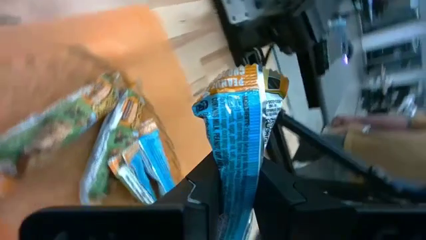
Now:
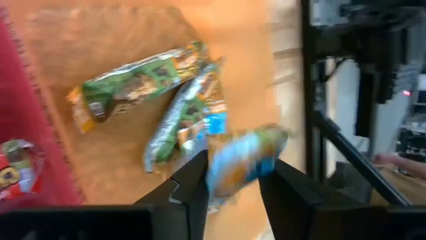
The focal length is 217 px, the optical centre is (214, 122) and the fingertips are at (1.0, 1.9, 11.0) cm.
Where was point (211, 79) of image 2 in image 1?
[130, 104]
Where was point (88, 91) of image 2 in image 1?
out of view
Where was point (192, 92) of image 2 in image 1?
[115, 121]
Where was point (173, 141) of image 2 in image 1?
[106, 171]
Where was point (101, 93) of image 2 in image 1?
[7, 152]
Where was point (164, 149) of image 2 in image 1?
[99, 182]
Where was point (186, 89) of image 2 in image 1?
[110, 119]
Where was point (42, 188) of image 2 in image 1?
out of view
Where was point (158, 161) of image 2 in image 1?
[97, 194]
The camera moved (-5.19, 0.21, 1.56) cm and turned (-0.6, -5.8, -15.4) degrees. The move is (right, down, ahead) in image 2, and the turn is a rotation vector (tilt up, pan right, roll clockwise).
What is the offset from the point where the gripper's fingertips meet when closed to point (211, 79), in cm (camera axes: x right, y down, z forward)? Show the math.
In image 1: (130, 104)
Lens distortion: small
Without the rotation = (130, 104) rotated by (0.6, 5.8, 15.4) degrees = (162, 84)
Disparity in x = 162 - 211 = -49 px
Pixels from centre = 162 - 214 = -52 px
Depth = (focal length * move right - pixels from centre * move ahead) / disparity = (217 * (-5.19) - (-52) * 1.56) / (-49) = (-1126.23 - (-81.12)) / (-49) = -1045.11 / (-49) = 21.3 cm
Right of the camera = (x - centre x) * depth / focal length = (211 - 214) * 21.3 / 217 = -0.3 cm
Down from the camera = (y - centre y) * depth / focal length = (79 - 122) * 21.3 / 217 = -4.2 cm
Offset = (right, down, depth) - fingertips = (-0.3, -4.2, 21.3) - (1.0, 1.9, 11.0) = (-1.3, -6.1, 10.3) cm
Would the fingertips close on that exact spot? no
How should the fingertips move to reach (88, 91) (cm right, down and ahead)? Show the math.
In image 1: out of view, so can't triangulate
Estimated depth ≈ 14.4 cm
Right of the camera = (x - centre x) * depth / focal length = (88 - 214) * 14.4 / 217 = -8.4 cm
Down from the camera = (y - centre y) * depth / focal length = (91 - 122) * 14.4 / 217 = -2.1 cm
Offset = (right, down, depth) - fingertips = (-8.4, -2.1, 14.4) - (1.0, 1.9, 11.0) = (-9.4, -4.0, 3.4) cm
Would the fingertips close on that exact spot? no
